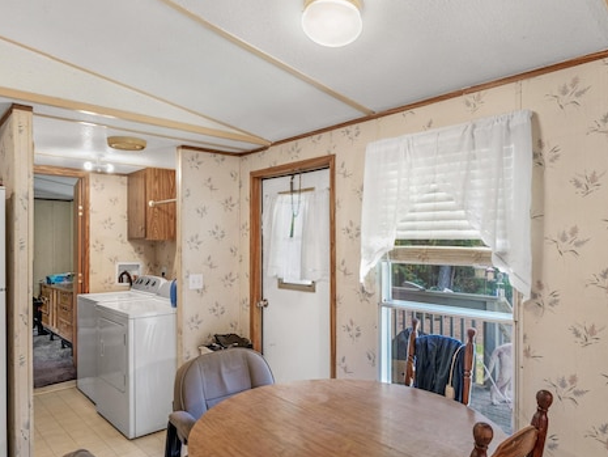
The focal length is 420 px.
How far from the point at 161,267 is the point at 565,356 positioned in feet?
13.6

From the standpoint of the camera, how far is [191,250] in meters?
3.35

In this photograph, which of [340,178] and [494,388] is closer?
[494,388]

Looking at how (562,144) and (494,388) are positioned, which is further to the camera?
(494,388)

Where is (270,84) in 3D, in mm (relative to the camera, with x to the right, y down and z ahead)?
(-170, -751, 2258)

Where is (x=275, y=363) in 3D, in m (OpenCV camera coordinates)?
(-0.22, 1.08, 3.30)

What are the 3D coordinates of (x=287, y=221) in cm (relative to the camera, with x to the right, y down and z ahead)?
(-12, -5, 323)

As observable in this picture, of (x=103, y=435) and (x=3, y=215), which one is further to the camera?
(x=103, y=435)

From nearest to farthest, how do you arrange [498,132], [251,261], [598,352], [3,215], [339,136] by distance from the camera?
[598,352] < [498,132] < [3,215] < [339,136] < [251,261]

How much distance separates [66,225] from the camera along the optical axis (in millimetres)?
7584

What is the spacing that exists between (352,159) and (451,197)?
78cm

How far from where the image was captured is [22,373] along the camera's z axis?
2381 millimetres

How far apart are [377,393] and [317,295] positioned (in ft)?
3.88

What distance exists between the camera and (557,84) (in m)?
1.77

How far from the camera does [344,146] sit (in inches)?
107

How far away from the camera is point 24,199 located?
7.94 feet

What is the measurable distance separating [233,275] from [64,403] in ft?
6.52

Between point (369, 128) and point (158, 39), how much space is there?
1.23 meters

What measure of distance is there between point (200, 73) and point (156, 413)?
8.14 ft

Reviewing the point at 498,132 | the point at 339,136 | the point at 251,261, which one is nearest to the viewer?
the point at 498,132

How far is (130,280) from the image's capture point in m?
4.64

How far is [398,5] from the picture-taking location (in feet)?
4.97

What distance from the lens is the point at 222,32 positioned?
1.81 metres
